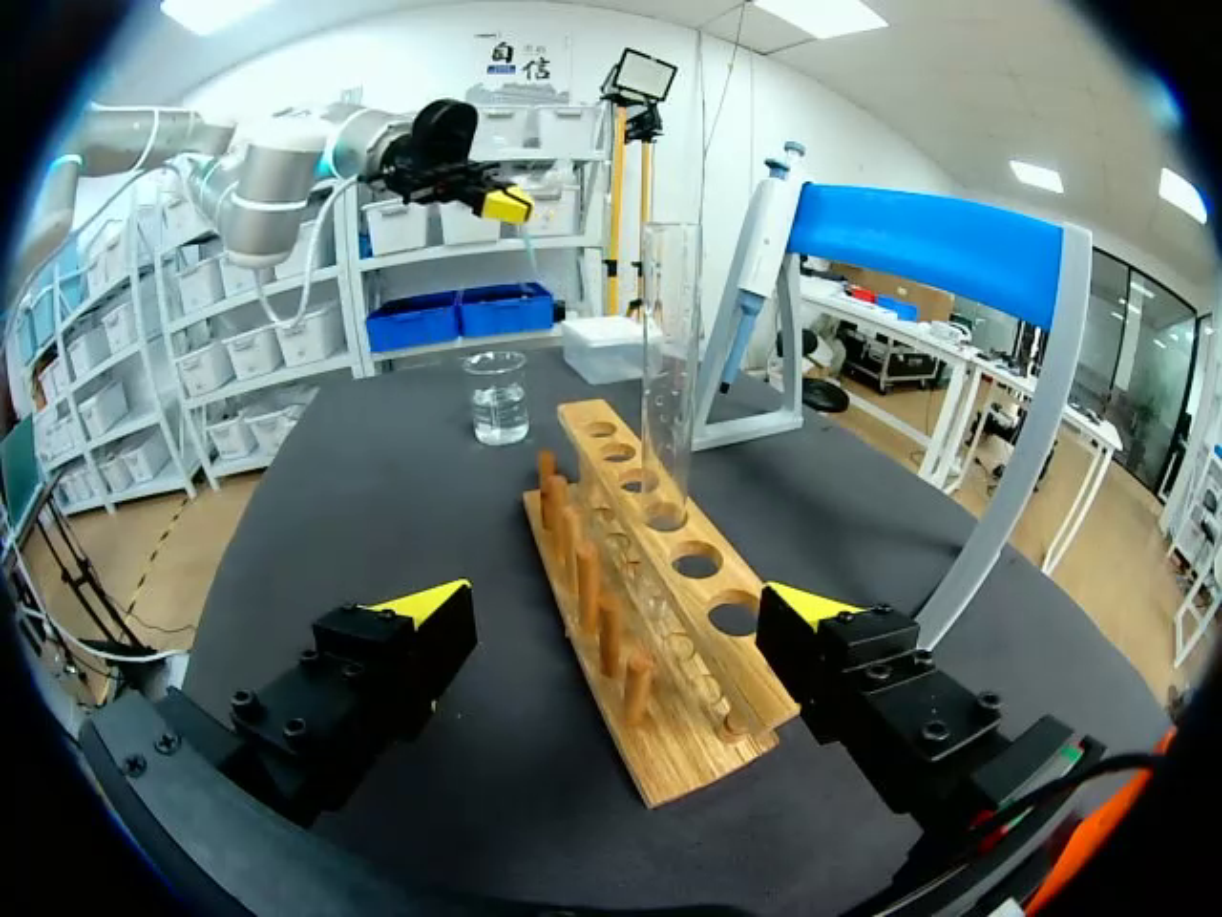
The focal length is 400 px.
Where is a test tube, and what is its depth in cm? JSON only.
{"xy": [673, 243], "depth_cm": 11.4}
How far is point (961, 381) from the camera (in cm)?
121.1
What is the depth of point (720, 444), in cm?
40.8
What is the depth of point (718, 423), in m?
0.456
